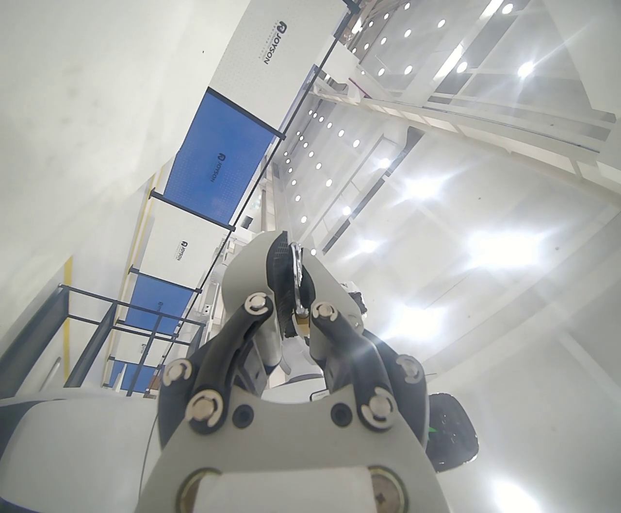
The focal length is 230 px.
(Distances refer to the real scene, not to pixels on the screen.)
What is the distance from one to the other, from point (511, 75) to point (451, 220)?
3265 millimetres

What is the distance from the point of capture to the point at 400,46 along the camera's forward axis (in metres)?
6.989

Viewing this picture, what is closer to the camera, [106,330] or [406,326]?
[106,330]

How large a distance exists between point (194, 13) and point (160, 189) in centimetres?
345.9

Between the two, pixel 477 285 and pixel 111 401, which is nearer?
pixel 111 401

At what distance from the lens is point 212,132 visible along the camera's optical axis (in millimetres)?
2662

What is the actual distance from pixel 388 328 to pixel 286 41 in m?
5.359

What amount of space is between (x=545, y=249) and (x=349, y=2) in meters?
4.512

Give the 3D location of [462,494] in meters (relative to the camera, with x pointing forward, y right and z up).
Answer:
(3.251, 2.533, -3.735)

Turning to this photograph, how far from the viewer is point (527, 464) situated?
2.843 meters

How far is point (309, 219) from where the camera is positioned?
8659 millimetres

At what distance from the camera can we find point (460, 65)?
5.606 m

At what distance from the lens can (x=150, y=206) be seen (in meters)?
3.232

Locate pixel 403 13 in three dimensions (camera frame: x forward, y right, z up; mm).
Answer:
(6630, 3197, 7569)

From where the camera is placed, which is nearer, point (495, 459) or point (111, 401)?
point (111, 401)

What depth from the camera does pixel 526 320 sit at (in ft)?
11.427

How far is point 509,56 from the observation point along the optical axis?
4.439 meters
